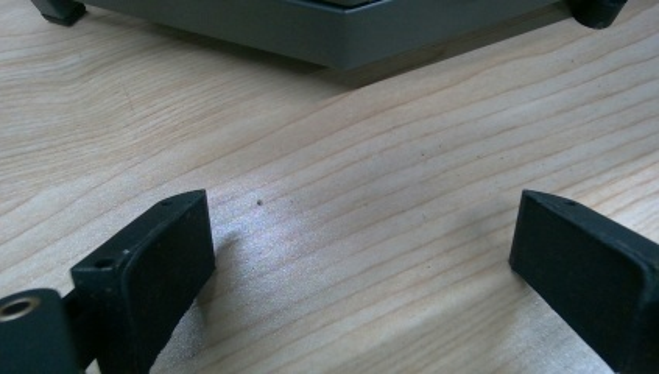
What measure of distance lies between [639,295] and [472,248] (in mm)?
72

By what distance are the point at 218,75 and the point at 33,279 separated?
108 mm

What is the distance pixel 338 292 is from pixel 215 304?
40 mm

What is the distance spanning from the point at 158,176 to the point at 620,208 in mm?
189

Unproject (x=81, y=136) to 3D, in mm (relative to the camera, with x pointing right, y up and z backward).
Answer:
(-103, 21, -140)

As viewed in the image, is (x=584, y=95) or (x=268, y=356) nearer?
(x=268, y=356)

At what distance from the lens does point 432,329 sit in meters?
0.110

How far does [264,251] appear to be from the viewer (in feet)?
0.397

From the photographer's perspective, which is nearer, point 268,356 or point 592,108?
point 268,356

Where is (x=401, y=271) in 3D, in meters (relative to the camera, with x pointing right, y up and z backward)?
(0.025, -0.030, -0.120)

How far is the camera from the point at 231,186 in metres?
0.133

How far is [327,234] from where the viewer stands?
0.402ft

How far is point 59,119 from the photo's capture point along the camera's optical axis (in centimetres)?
14.3

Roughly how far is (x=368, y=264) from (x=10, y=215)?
0.422 feet

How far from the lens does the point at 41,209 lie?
12.2cm

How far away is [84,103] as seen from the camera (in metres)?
0.148

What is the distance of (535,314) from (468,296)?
1.07 inches

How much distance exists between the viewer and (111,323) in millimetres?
60

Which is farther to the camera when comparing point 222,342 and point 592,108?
point 592,108

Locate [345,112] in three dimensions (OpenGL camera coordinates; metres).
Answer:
(0.007, 0.034, -0.155)

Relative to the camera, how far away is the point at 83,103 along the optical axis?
14.8cm
